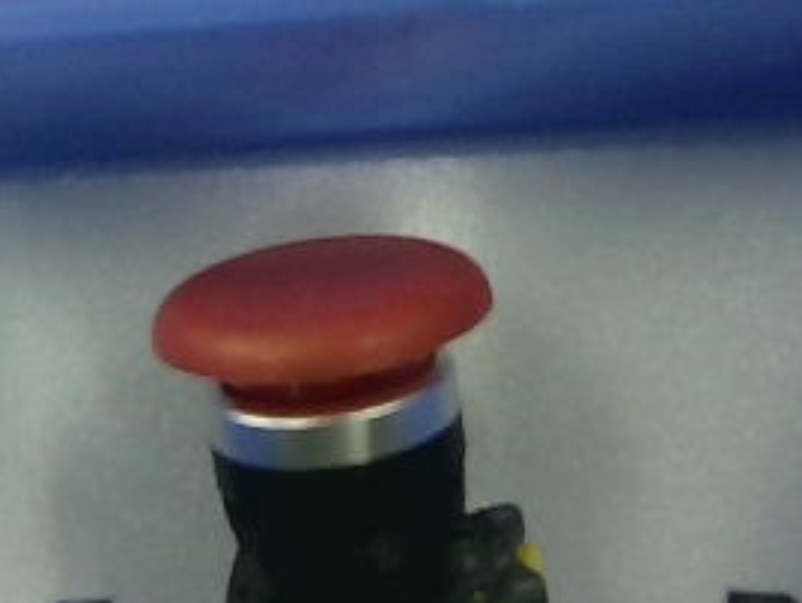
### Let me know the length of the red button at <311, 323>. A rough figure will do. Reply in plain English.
Somewhere around 4 centimeters.

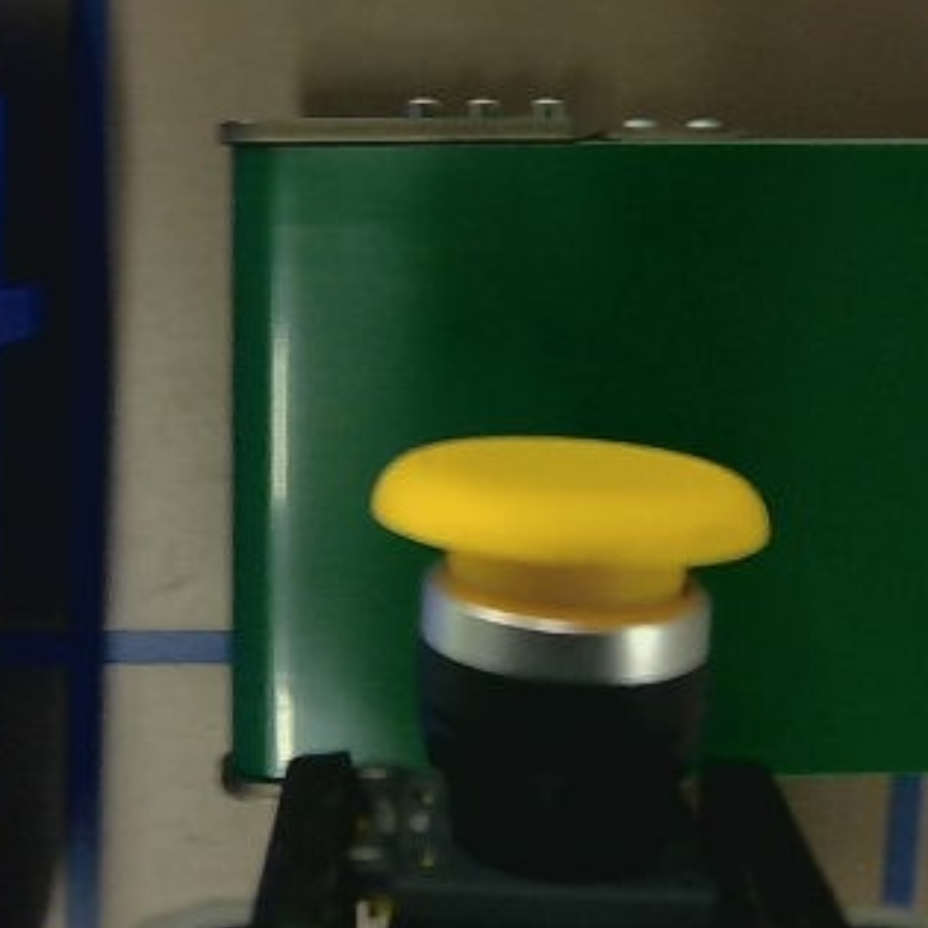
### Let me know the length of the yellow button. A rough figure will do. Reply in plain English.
Somewhere around 4 centimeters.

